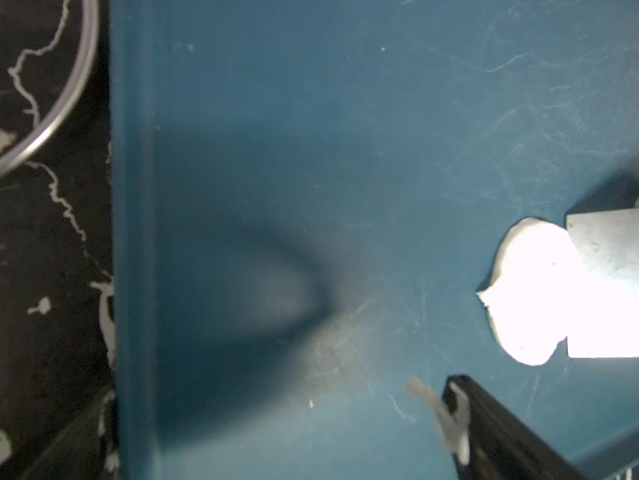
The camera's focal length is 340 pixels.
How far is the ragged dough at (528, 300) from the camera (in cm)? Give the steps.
Actual span ≈ 6.1 cm
Edge pixels: (504, 349), (564, 229)
Span in pixels = √((564 − 504)² + (349 − 229)²) = 134 px
Distance from the camera = focal length × actual span ÷ span in pixels = 340 × 6.1 ÷ 134 = 15.5 cm
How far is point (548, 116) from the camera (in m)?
0.157
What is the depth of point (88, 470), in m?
0.079
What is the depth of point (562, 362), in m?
0.173
